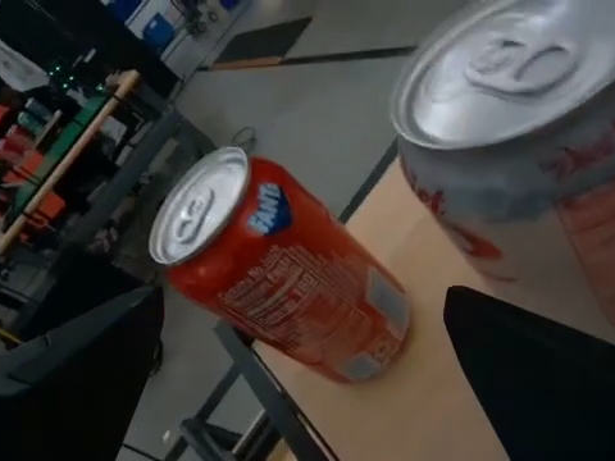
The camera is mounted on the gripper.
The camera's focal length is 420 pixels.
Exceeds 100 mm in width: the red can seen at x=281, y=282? nope
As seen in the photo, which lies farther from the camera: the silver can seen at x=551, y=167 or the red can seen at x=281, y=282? the red can
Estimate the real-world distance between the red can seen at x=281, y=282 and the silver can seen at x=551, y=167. 8.9 cm
